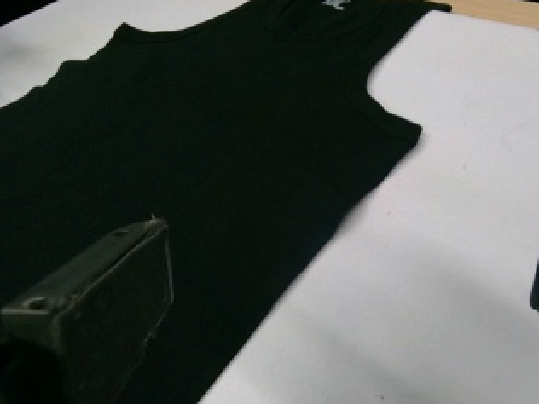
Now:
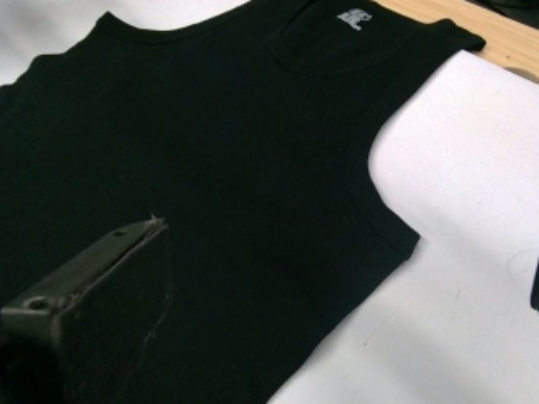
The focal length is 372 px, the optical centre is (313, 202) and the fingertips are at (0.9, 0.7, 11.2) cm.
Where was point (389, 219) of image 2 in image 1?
[392, 120]
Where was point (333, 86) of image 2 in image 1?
[327, 44]
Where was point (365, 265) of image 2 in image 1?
[377, 154]
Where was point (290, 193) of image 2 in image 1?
[302, 117]
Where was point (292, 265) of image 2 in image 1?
[311, 164]
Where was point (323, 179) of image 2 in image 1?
[329, 103]
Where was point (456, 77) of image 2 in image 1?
[431, 27]
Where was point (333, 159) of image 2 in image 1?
[336, 89]
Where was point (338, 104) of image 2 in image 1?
[334, 55]
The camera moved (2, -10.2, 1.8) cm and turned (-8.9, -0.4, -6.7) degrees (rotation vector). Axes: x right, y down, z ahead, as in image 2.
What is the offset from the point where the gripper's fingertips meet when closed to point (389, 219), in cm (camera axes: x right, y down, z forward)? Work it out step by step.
Match in image 1: (392, 120)
Lens distortion: small
Corrected for the turn = (392, 120) rotated by (8.9, 0.4, 6.7) degrees = (411, 67)
Parallax in y = 67 - 219 = -152 px
Pixels from centre = 67 - 202 = -135 px
Depth = (focal length · move down - pixels from centre · move ahead) / parallax = (372 · (-10.2) - (-135) · 1.8) / (-152) = (-3794.4 - (-243)) / (-152) = -3551.4 / (-152) = 23.4 cm
Right of the camera = (x - centre x) · depth / focal length = (389 - 313) · 23.4 / 372 = 4.8 cm
Down from the camera = (y - centre y) · depth / focal length = (219 - 202) · 23.4 / 372 = 1.1 cm
Offset = (right, down, depth) - fingertips = (4.8, 1.1, 23.4) - (0.9, 0.7, 11.2) = (3.9, 0.4, 12.2) cm
If I closed now, would that point be between the fingertips? no
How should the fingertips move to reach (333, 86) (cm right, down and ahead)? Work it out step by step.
Match in image 1: (327, 44)
Lens distortion: small
Corrected for the turn = (327, 44) rotated by (8.9, 0.4, 6.7) degrees = (354, -26)
Parallax in y = -26 - 86 = -112 px
Pixels from centre = -26 - 202 = -228 px
Depth = (focal length · move down - pixels from centre · move ahead) / parallax = (372 · (-10.2) - (-228) · 1.8) / (-112) = (-3794.4 - (-410.4)) / (-112) = -3384 / (-112) = 30.2 cm
Right of the camera = (x - centre x) · depth / focal length = (333 - 313) · 30.2 / 372 = 1.6 cm
Down from the camera = (y - centre y) · depth / focal length = (86 - 202) · 30.2 / 372 = -9.4 cm
Offset = (right, down, depth) - fingertips = (1.6, -9.4, 30.2) - (0.9, 0.7, 11.2) = (0.7, -10.1, 19.0) cm
If I closed now, would that point be between the fingertips? no
